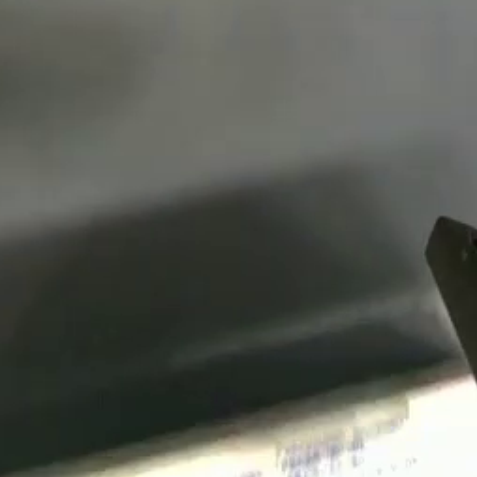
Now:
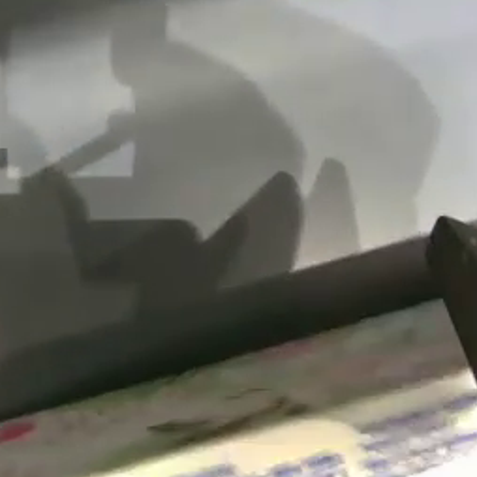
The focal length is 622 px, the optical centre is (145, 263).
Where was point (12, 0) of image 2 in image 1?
out of view
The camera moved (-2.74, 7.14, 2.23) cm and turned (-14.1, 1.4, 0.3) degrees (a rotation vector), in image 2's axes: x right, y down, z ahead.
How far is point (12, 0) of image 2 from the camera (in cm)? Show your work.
Same point in image 1: out of view, so can't triangulate
Depth by eye ~ 17.0 cm
